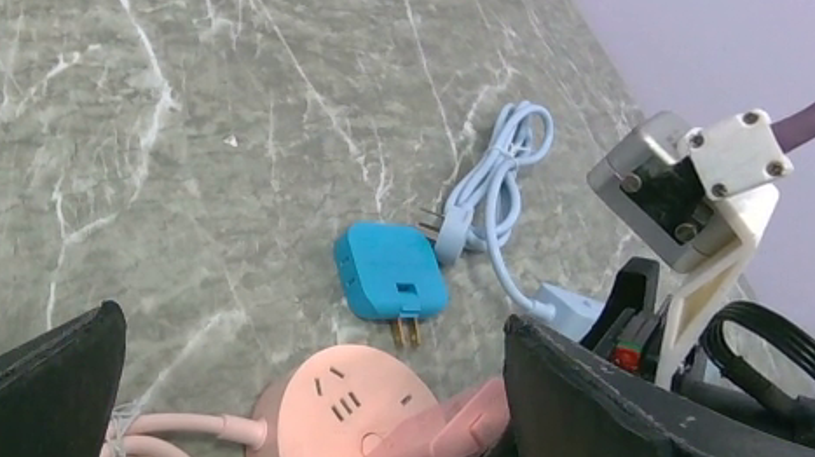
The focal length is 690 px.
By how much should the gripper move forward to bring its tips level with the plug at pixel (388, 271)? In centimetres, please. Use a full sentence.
The forward offset of the plug at pixel (388, 271) from the gripper's fingertips along the tool axis is 15.4 centimetres.

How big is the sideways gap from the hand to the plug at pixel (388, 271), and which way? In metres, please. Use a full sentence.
In the left-right direction, the plug at pixel (388, 271) is displaced from the claw by 0.032 metres to the right.

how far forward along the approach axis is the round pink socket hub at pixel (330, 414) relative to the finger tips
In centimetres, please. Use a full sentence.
The axial distance from the jaws to the round pink socket hub at pixel (330, 414) is 5.3 centimetres.

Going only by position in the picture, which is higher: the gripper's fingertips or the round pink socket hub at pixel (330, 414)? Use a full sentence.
The gripper's fingertips are higher in the picture.

